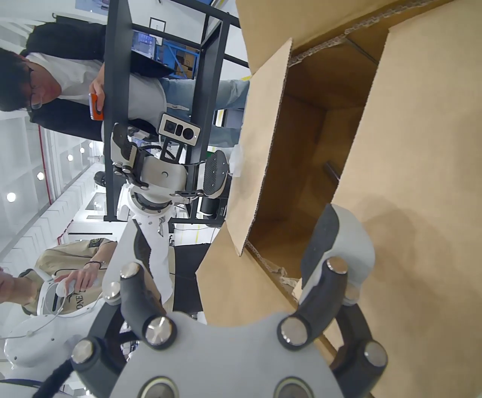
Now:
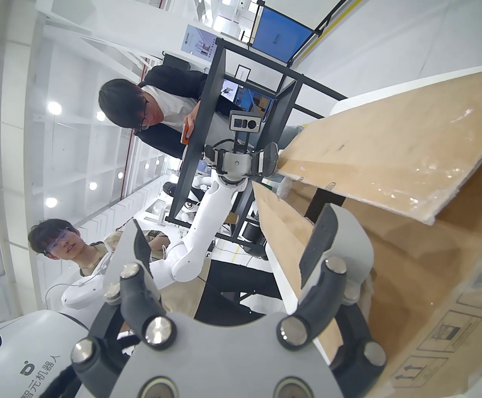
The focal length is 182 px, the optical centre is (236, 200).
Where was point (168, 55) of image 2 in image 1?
[61, 17]
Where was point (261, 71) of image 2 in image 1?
[178, 23]
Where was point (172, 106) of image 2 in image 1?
[71, 74]
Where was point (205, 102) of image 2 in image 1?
[112, 60]
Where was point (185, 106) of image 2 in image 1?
[89, 70]
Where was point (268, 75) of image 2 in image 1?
[188, 28]
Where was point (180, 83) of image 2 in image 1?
[73, 42]
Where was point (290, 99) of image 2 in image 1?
[218, 48]
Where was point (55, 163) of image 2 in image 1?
out of view
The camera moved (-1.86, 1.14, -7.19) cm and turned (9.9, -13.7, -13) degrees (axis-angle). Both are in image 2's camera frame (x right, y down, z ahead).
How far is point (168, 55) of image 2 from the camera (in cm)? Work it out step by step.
Same point in image 1: (61, 17)
Lens distortion: too large to triangulate
Depth: about 300.7 cm
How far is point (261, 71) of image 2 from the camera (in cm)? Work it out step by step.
Same point in image 1: (178, 23)
Lens distortion: too large to triangulate
Depth: about 302.2 cm
